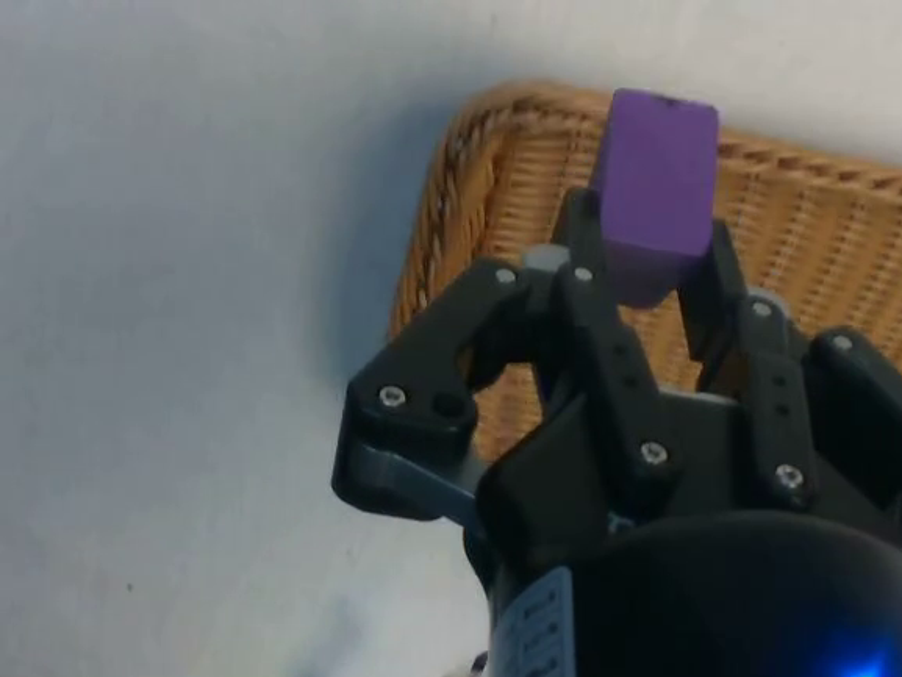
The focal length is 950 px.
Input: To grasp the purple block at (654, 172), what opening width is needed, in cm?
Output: About 2.5cm.
